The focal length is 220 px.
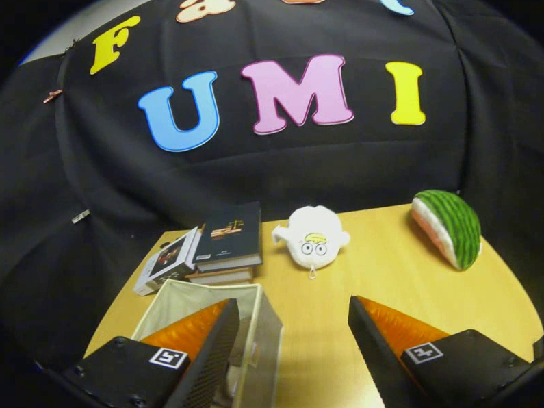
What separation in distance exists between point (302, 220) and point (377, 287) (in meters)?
0.270

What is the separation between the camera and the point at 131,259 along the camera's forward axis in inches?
38.42

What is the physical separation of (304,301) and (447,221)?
0.407 meters

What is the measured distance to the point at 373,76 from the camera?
63.8 centimetres

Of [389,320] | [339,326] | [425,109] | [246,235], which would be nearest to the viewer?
[389,320]

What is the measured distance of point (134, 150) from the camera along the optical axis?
31.20 inches

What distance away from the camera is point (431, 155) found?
0.772 meters

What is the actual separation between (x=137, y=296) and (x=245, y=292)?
1.731 ft

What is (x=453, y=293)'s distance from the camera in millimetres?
335

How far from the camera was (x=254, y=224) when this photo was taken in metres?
0.599

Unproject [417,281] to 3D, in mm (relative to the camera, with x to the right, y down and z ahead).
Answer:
(333, 204, 413)

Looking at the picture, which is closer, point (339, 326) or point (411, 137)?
point (339, 326)

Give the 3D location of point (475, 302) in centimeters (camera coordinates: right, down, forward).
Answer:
(42.9, 24.1, 28.1)

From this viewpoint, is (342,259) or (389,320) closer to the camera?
(389,320)

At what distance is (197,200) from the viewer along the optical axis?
89.7cm

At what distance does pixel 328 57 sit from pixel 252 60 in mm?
268

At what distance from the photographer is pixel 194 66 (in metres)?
0.635
